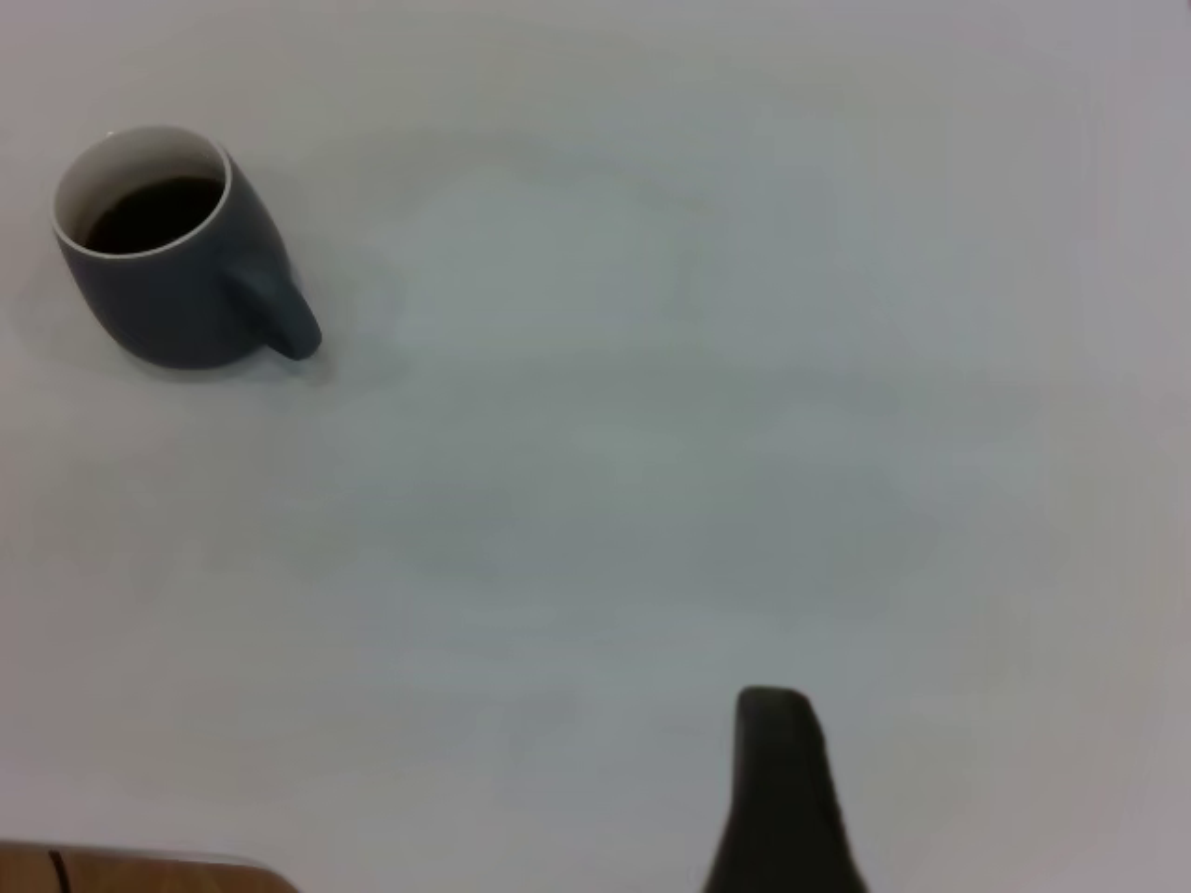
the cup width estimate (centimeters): 9.0
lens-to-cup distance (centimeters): 50.5
